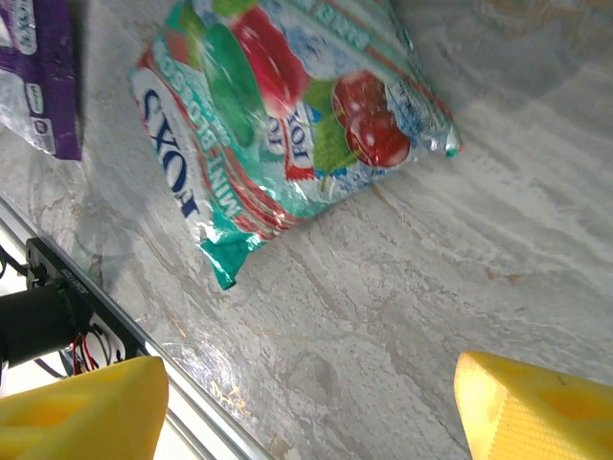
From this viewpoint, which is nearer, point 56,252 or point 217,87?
point 217,87

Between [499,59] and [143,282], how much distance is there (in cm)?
26.8

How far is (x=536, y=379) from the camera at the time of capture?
7.4cm

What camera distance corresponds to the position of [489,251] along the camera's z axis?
138 millimetres

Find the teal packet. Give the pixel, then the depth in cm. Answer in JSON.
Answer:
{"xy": [287, 125], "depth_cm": 14.4}

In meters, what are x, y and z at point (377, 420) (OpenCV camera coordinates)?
(0.034, 0.092, 0.179)

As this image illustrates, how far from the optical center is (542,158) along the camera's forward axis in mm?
124

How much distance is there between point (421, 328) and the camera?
159mm

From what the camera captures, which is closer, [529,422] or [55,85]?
[529,422]

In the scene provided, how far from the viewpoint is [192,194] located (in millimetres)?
182

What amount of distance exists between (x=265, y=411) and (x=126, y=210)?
177 mm

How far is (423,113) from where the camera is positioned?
12.4 cm

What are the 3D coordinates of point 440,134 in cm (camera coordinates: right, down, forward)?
(4.4, -3.2, 12.3)

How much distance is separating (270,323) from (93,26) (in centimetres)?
25.0

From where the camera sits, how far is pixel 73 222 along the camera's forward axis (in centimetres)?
34.3

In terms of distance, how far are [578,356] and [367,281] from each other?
0.081 metres

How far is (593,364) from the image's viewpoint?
12.5 centimetres

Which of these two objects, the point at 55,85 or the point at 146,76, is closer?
the point at 146,76
